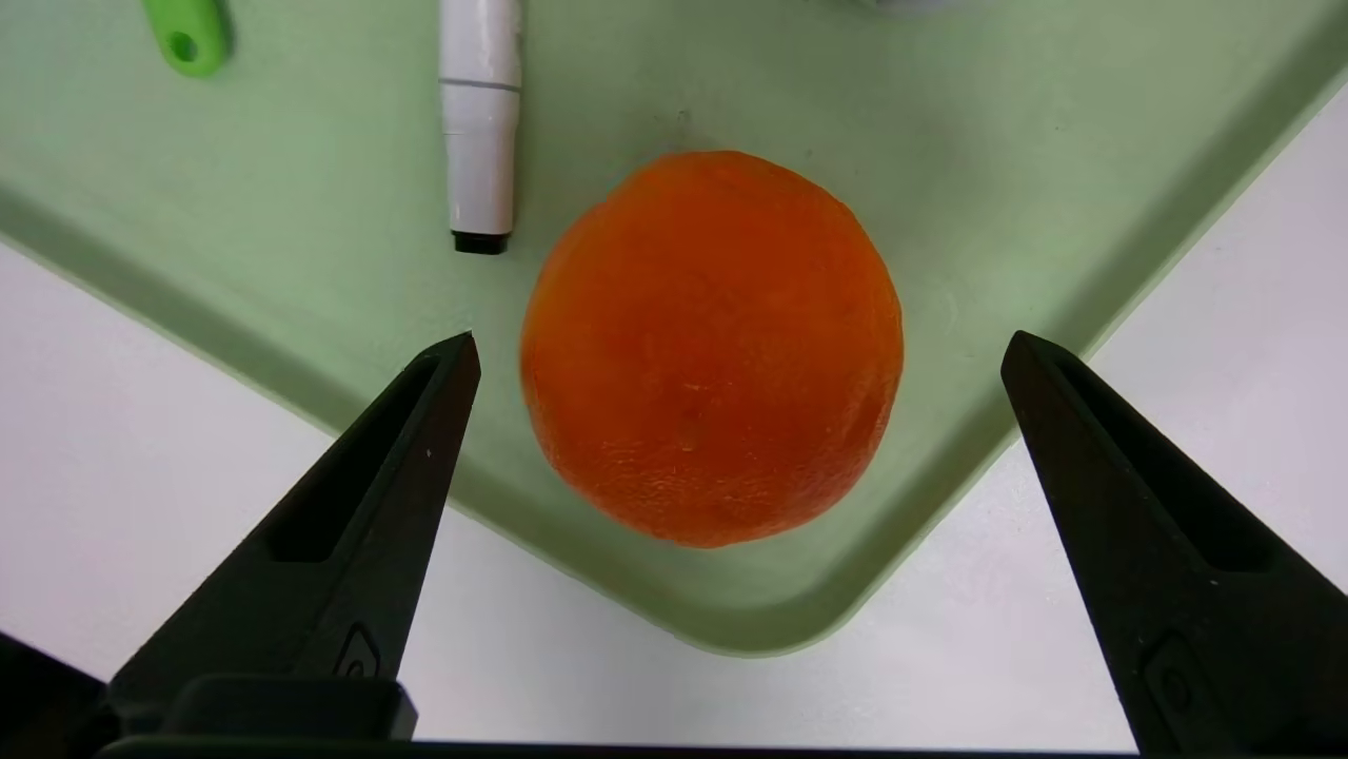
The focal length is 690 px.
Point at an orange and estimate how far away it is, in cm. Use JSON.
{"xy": [713, 338], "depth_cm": 10.1}
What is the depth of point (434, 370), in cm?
10.6
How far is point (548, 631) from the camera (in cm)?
20.9
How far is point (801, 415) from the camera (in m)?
0.105
